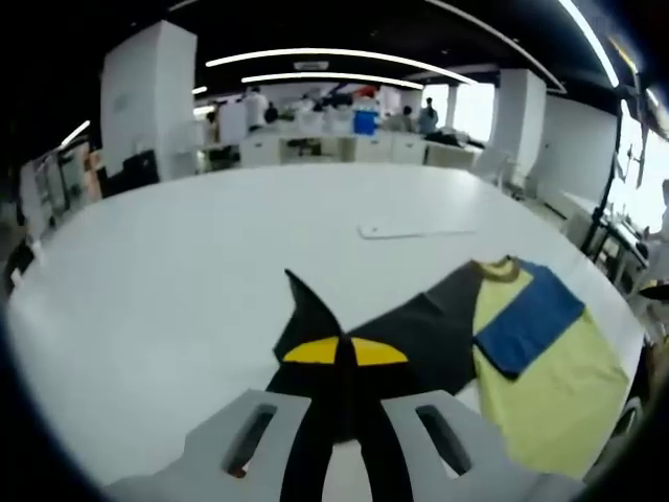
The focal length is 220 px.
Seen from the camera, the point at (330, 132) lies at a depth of 2.06 meters.
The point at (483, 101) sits 3.43 meters from the camera.
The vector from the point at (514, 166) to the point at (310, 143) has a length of 3.84 meters.
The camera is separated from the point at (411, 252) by 0.39 meters.
